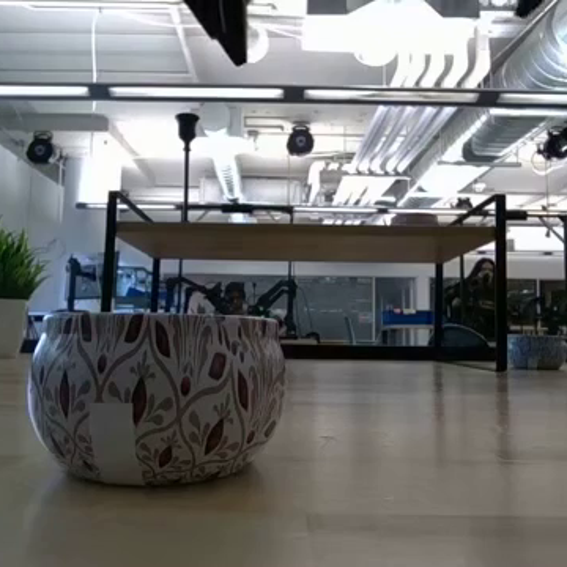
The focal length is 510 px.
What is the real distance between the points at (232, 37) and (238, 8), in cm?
2.4
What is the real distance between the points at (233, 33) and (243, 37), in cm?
0.9
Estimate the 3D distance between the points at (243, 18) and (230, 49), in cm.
3.0
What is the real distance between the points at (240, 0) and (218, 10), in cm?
7.9
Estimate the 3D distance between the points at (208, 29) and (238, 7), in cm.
8.0
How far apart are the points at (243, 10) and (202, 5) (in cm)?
8.3
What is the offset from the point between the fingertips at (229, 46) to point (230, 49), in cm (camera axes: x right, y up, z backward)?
-0.1, 1.1, -2.9
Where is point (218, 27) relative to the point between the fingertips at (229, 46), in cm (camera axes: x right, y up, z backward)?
-0.5, -0.2, 3.3
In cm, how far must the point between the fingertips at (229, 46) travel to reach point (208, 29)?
3.4
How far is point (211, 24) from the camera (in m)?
0.369
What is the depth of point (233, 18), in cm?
43.1
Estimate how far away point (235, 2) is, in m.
0.432
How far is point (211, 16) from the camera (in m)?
0.367
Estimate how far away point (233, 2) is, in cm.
43.2
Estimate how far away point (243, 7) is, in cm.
43.6
